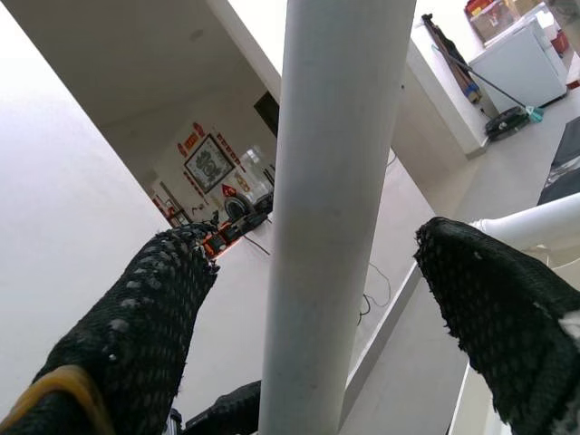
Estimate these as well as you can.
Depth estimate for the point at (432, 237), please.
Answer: About 8.9 centimeters from the camera.
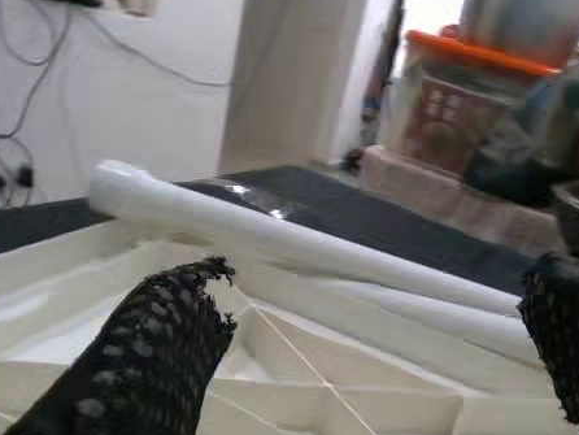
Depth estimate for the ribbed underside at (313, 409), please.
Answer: About 25.1 centimeters from the camera.
